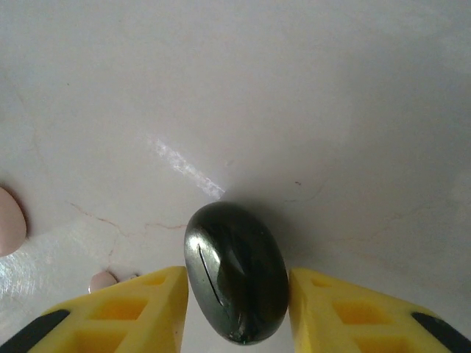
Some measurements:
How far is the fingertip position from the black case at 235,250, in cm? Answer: That's about 1.2 cm.
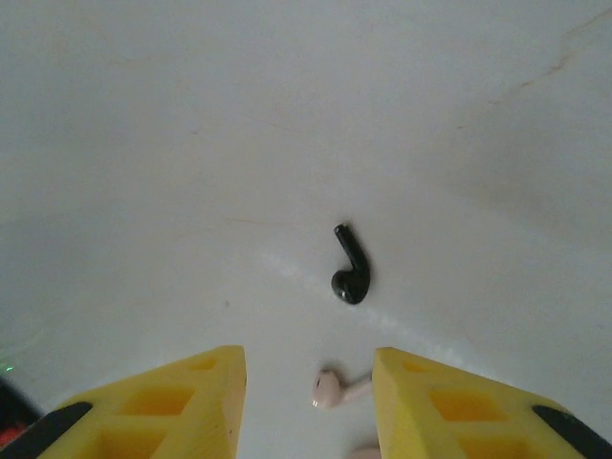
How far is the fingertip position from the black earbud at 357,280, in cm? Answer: That's about 6.1 cm.
